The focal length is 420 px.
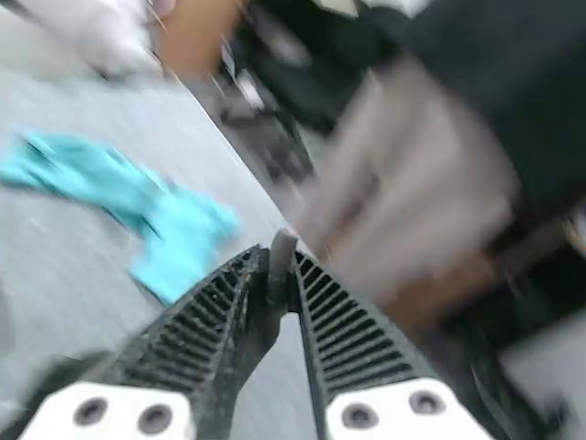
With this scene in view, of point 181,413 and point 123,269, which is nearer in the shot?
point 181,413

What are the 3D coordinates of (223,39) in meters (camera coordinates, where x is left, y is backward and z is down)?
(0.308, -1.829, -0.796)

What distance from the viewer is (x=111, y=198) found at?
510mm

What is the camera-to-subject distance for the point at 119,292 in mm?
441

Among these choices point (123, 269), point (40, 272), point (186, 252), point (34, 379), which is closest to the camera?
point (34, 379)

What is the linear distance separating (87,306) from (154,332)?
0.368m

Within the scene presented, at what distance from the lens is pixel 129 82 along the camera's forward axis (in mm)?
705

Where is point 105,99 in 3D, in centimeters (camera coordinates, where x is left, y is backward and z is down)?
(29.1, -64.4, -18.6)

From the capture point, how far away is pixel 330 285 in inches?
4.52

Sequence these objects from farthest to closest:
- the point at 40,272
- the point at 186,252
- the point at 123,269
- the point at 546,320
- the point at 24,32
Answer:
the point at 546,320, the point at 24,32, the point at 186,252, the point at 123,269, the point at 40,272

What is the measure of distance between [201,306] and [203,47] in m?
1.901

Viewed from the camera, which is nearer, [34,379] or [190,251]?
[34,379]

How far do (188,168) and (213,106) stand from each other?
153.3cm

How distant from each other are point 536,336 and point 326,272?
1.650m

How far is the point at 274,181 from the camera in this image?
1875 mm

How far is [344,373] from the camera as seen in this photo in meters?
0.088

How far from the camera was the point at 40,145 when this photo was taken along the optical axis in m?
0.499

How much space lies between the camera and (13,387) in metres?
0.340

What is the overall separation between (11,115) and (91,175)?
0.139 m

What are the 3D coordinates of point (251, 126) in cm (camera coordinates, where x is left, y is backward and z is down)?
(21.0, -210.4, -47.3)

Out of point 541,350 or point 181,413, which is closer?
point 181,413

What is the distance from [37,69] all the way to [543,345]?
1.641 metres

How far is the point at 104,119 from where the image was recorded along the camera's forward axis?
0.613 metres
